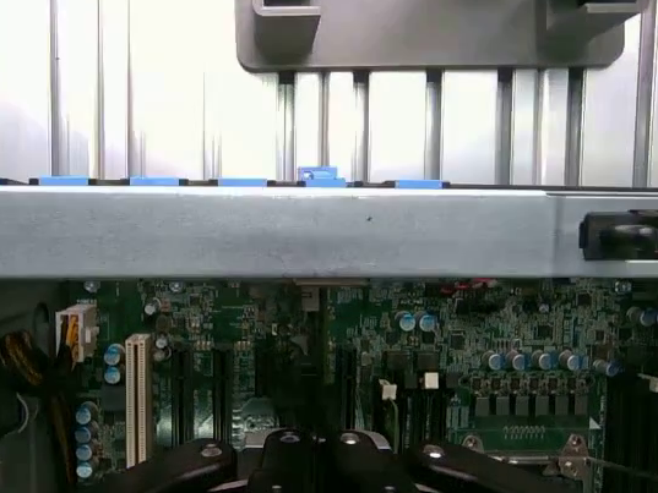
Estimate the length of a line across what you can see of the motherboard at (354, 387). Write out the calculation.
Real size ≈ 27.5 cm
Edges: (79, 387), (609, 387)
Size in pixels = 609 - 79 = 530 px
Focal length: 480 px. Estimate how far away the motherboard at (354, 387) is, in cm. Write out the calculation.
Depth = focal length × real size / size in pixels = 480 × 27.5 / 530 = 24.9 cm
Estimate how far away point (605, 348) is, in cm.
25.1
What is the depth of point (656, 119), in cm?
26.6
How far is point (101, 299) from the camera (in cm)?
24.0
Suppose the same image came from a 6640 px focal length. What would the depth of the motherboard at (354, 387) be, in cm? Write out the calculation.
Depth = focal length × real size / size in pixels = 6640 × 27.5 / 530 = 344.5 cm
